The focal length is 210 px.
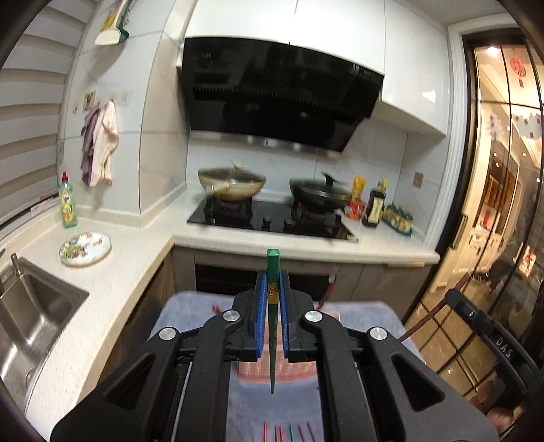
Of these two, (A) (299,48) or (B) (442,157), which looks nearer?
(A) (299,48)

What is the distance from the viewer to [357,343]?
0.216ft

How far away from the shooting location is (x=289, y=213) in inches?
44.31

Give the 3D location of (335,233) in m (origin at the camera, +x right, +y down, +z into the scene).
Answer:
(0.293, 0.057, 0.953)

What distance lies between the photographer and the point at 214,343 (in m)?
0.061

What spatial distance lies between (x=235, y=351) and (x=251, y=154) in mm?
1219

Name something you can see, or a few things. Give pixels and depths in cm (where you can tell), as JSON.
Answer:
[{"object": "speckled white stone countertop", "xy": [111, 271], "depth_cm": 43.6}, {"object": "hob", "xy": [272, 217]}, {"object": "slender green lacquered chopstick", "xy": [272, 343]}, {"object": "blue-grey plush mat", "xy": [380, 316], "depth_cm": 53.7}, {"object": "glossy black range hood", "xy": [279, 98], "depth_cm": 88.5}, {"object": "pink perforated plastic utensil basket", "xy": [292, 372], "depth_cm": 32.7}]

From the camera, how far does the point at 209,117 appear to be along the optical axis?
982 millimetres

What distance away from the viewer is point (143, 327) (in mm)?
472

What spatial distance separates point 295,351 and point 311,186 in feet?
3.021

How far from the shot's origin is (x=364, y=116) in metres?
0.846

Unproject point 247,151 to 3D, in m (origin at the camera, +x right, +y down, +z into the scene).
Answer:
(-0.147, -0.410, 1.186)

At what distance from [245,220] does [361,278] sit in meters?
0.597

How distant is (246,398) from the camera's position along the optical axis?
0.289 metres

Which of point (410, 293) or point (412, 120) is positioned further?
point (410, 293)

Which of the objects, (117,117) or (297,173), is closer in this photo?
(117,117)

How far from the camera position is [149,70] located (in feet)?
1.595

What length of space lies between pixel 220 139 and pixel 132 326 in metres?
1.036
